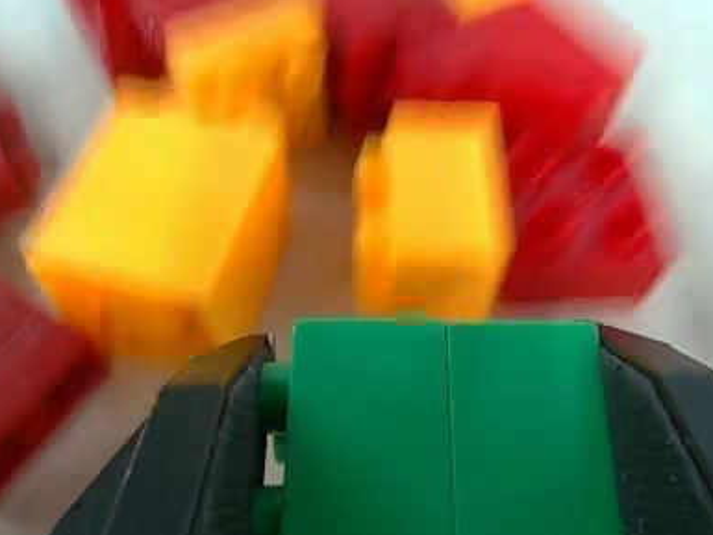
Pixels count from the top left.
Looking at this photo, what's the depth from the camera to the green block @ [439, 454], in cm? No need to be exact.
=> 8 cm.
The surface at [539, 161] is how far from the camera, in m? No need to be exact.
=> 0.14 m.
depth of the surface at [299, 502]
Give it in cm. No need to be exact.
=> 8 cm.
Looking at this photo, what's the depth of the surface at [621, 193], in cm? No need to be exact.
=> 14 cm.
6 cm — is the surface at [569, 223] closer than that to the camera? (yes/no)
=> No.
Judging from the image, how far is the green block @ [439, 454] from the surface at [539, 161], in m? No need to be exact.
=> 0.08 m.
